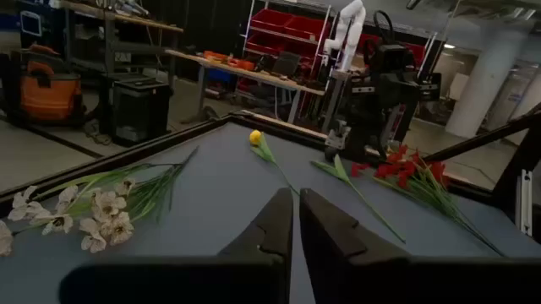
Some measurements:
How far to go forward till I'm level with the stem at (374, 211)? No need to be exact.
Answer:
~34 centimetres.
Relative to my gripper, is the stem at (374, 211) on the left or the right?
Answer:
Right.
